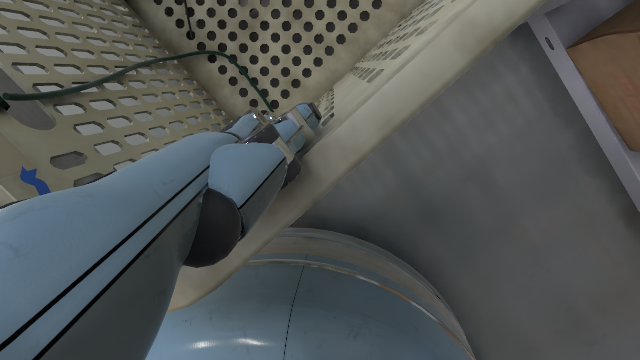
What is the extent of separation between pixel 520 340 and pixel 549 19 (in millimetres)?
414

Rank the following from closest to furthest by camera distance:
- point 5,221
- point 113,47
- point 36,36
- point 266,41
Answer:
1. point 5,221
2. point 113,47
3. point 266,41
4. point 36,36

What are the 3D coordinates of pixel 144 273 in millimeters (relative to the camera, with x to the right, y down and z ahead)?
(-34, 18, 68)

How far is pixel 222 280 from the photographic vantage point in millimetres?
183

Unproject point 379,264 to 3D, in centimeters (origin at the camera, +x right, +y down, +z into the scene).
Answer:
(6.8, 9.6, 40.5)

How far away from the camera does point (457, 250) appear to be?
1.569 feet

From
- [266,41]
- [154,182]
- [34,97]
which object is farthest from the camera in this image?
[266,41]

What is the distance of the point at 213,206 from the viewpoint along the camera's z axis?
10.4 cm

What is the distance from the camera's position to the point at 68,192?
0.241 feet

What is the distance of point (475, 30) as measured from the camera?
14.8cm

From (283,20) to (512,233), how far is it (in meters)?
0.40

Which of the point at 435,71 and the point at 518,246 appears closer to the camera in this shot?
the point at 435,71

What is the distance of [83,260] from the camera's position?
6.0cm

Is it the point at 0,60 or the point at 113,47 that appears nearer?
the point at 0,60

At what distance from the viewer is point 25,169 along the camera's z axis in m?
0.20

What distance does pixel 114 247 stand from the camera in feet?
0.22

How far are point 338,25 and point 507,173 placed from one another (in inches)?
11.06

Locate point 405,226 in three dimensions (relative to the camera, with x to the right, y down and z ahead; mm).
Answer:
(115, 62, 478)

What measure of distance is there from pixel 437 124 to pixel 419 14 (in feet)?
0.58

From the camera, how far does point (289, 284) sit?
0.32 m

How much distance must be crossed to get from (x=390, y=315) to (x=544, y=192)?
0.28 meters

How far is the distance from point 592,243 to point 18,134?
23.51 inches
